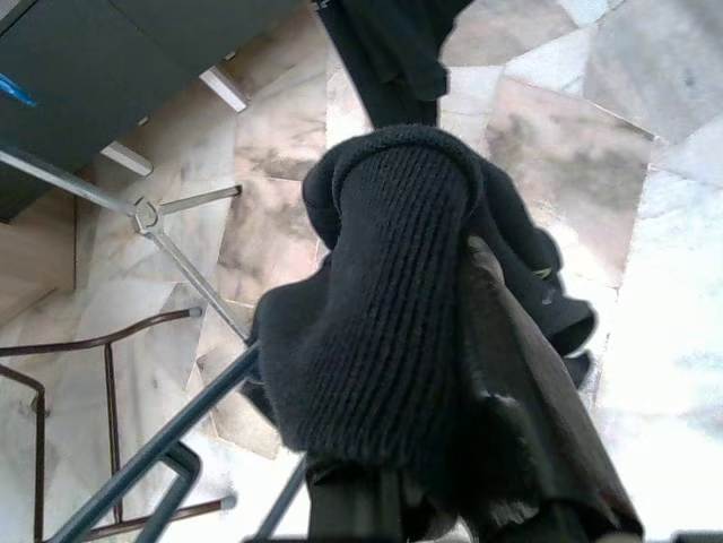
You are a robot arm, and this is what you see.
<question>Which sits further from the lens, pixel <529, 55> or pixel <305, 108>?</question>
<answer>Pixel <305, 108>.</answer>
<question>In this picture, how far from the camera is pixel <533, 169> in cm?</question>
<answer>88.2 cm.</answer>
<question>Does the camera see pixel <639, 285> at a greater distance than pixel <29, 29>?</question>
<answer>No.</answer>
<question>how about pixel <258, 84>, is it farther than 50 cm from the camera</question>
<answer>Yes.</answer>
<question>Report the point-to-point distance between pixel <258, 84> and pixel <29, 29>. Measure in cm.</question>
<answer>56.0 cm.</answer>
<question>Report the depth value at pixel <649, 375>. Measure in cm.</question>
<answer>71.0 cm.</answer>
